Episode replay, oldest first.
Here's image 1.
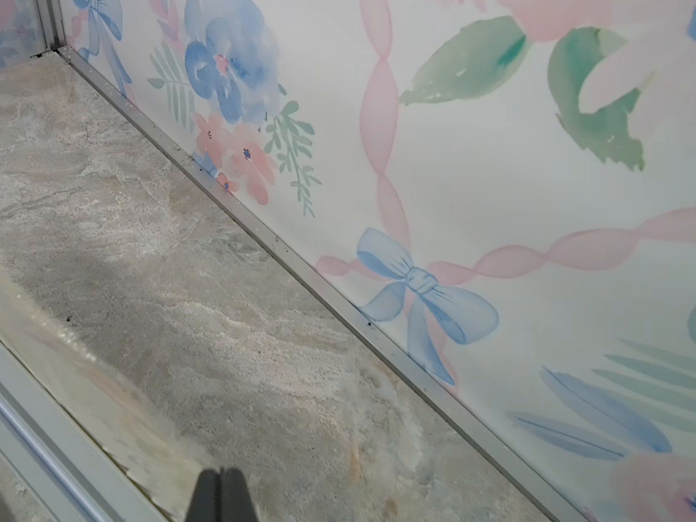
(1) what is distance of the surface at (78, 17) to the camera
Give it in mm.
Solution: 553 millimeters
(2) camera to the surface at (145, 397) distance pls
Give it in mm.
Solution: 353 millimeters
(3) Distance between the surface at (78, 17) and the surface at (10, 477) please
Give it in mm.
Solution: 608 millimeters
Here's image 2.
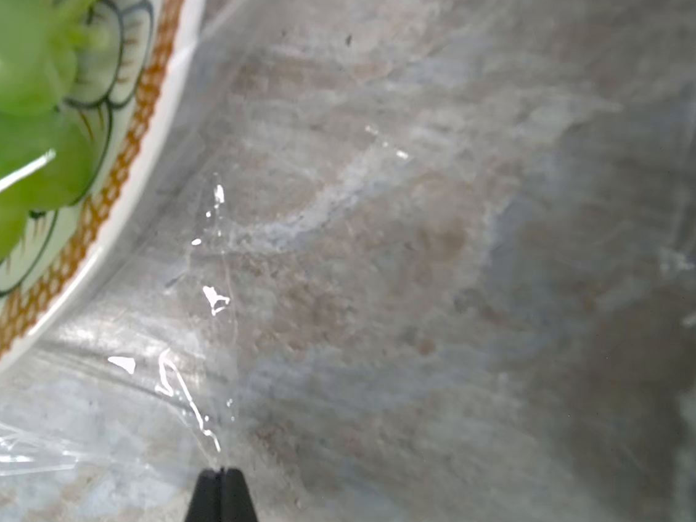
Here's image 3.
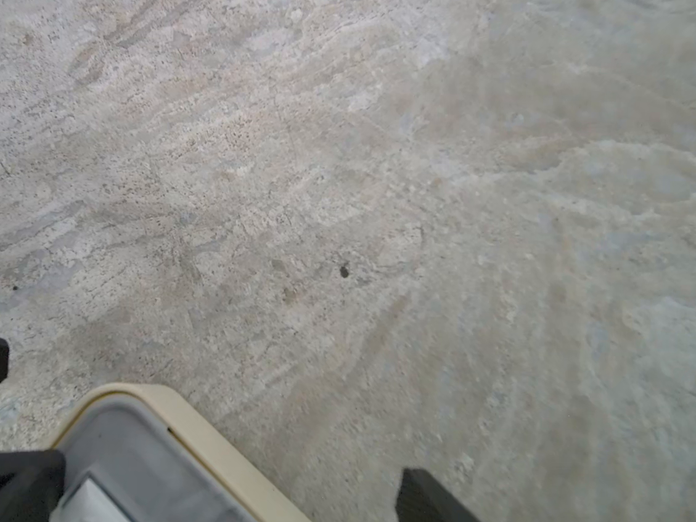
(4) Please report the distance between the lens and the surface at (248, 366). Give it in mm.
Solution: 171 millimeters
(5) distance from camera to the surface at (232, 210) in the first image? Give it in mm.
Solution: 520 millimeters
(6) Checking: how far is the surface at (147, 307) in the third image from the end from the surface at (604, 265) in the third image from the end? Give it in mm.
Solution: 387 millimeters
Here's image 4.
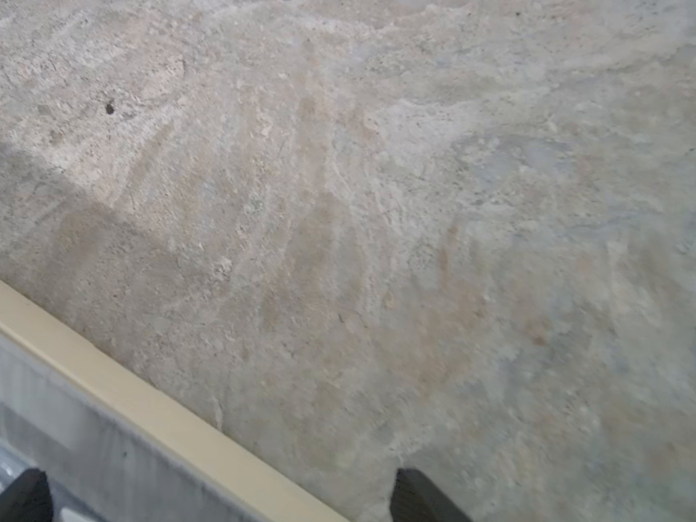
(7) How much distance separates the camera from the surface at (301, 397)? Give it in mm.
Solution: 176 millimeters
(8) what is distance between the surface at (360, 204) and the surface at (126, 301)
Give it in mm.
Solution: 112 millimeters
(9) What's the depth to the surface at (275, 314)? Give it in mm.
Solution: 178 millimeters
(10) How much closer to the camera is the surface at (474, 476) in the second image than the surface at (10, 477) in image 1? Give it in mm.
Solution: 156 millimeters
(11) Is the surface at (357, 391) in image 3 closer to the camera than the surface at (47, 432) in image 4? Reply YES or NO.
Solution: NO
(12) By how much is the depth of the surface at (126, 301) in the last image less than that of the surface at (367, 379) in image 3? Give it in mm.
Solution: 27 millimeters
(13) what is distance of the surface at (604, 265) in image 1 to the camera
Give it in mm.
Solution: 356 millimeters
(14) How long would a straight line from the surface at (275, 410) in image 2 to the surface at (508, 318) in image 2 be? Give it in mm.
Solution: 63 millimeters
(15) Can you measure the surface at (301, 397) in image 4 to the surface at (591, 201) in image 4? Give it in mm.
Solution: 164 millimeters
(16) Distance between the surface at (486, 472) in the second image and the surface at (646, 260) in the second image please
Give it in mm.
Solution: 60 millimeters
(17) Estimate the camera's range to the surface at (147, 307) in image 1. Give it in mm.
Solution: 400 millimeters
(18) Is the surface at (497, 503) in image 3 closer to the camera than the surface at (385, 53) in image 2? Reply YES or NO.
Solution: NO
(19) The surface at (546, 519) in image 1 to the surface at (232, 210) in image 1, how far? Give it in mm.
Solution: 434 millimeters
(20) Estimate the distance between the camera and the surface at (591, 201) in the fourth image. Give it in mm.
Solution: 235 millimeters
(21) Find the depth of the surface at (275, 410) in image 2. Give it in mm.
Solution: 114 millimeters
